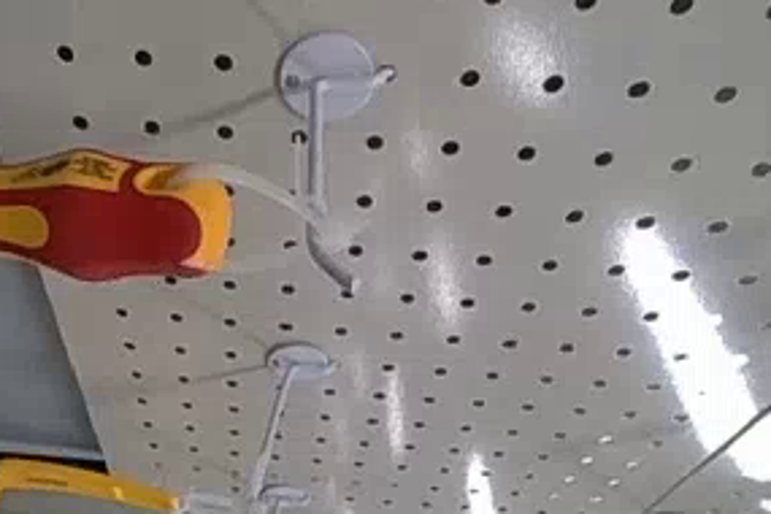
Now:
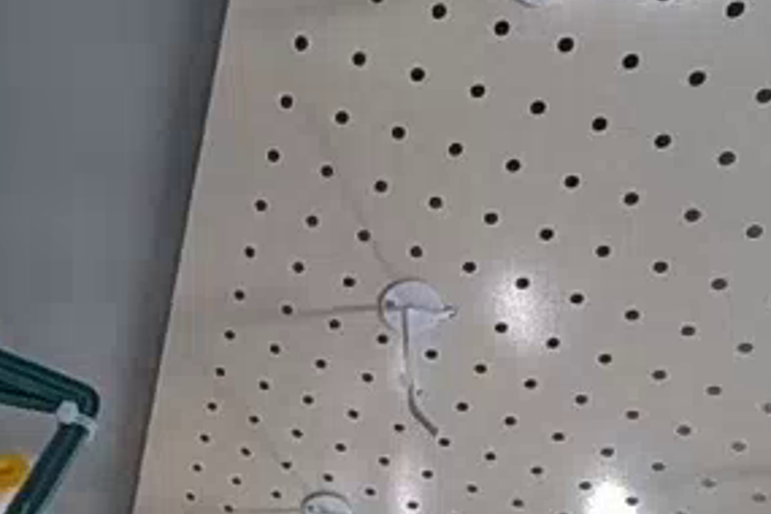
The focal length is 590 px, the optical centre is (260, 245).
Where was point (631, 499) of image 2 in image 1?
[677, 273]
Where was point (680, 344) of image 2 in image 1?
[763, 37]
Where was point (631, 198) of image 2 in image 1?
out of view
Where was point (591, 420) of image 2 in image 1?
[614, 185]
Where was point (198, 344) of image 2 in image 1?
hidden
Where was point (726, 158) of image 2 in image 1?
out of view
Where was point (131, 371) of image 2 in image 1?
hidden
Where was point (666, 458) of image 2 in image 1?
[732, 213]
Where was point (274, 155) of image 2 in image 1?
out of view
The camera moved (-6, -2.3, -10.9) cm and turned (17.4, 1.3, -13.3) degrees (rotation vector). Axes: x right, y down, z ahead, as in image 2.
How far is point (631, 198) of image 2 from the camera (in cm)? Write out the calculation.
Same point in image 1: out of view, so can't triangulate
Depth by eye ≈ 28.2 cm
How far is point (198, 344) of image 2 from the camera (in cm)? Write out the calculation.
Same point in image 1: hidden, so can't triangulate
Depth by eye ≈ 36.7 cm
